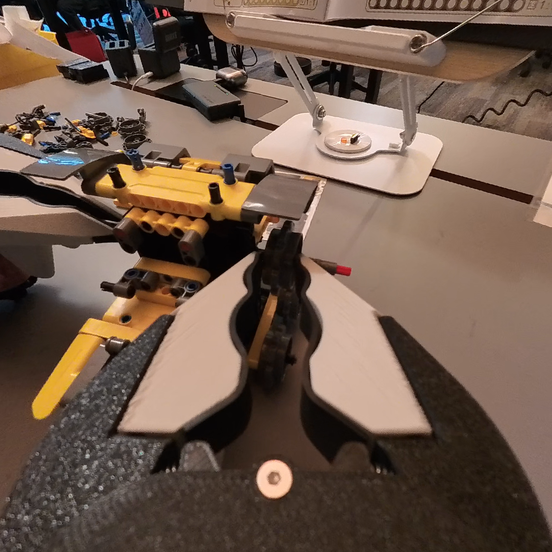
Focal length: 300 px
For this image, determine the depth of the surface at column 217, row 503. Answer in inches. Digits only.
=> 1.9
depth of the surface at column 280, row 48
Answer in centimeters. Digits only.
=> 30.6
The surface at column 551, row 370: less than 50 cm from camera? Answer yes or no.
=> yes
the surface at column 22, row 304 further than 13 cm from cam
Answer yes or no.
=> yes
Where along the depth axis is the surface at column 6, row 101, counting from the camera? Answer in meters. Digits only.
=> 0.589
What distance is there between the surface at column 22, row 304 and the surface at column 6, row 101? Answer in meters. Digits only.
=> 0.563
